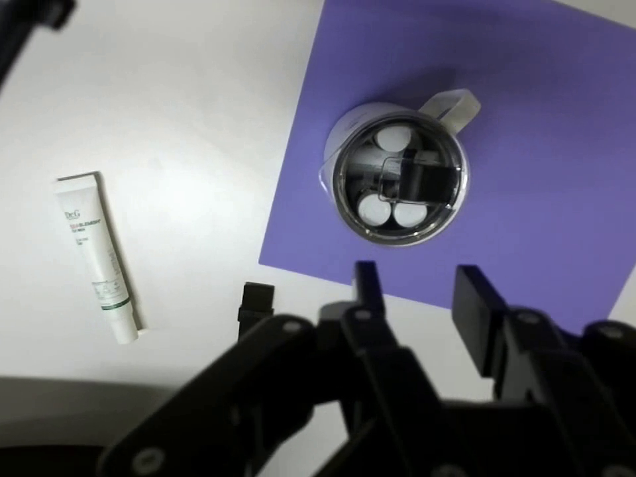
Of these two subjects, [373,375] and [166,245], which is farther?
[166,245]

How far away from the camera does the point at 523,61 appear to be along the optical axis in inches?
14.58

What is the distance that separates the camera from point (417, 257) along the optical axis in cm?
42.2

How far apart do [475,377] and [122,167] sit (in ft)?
1.215

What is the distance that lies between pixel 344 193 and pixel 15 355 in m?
0.340

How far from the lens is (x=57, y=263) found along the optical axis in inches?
16.15

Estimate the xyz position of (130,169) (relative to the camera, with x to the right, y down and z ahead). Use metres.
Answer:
(-0.147, -0.054, 0.387)

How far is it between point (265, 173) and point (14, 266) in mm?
224

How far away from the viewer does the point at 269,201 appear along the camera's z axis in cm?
40.0

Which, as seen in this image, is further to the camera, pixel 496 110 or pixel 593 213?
pixel 593 213

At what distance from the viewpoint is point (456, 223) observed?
0.413m

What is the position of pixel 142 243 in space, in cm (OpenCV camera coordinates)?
(-14.5, 0.4, 40.8)

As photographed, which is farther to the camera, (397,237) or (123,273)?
(123,273)

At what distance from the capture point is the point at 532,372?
98 millimetres

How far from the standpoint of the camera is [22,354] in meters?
0.437

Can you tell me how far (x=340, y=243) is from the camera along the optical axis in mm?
415

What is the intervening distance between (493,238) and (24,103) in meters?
0.387

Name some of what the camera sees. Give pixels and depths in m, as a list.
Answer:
- handle (458, 109): 0.301 m
- black slider (427, 182): 0.305 m
